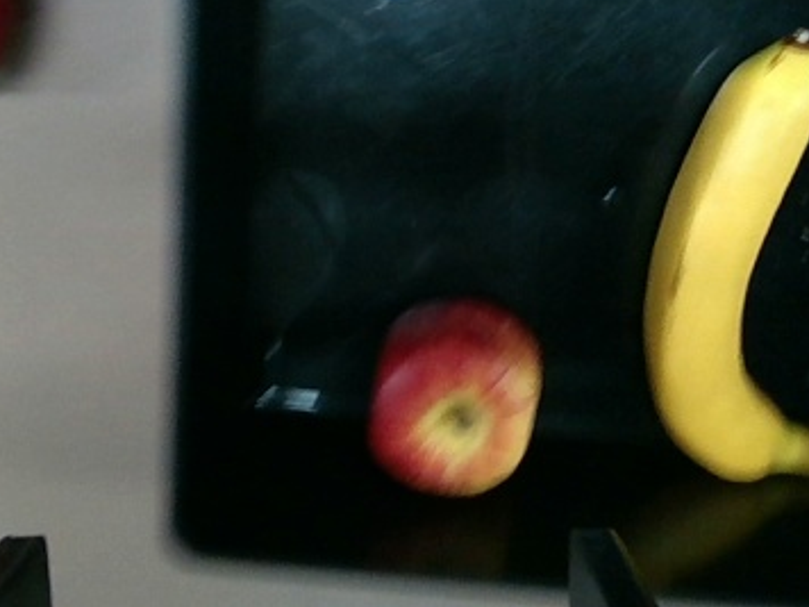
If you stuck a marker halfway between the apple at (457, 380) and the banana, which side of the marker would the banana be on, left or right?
right
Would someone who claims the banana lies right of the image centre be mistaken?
no
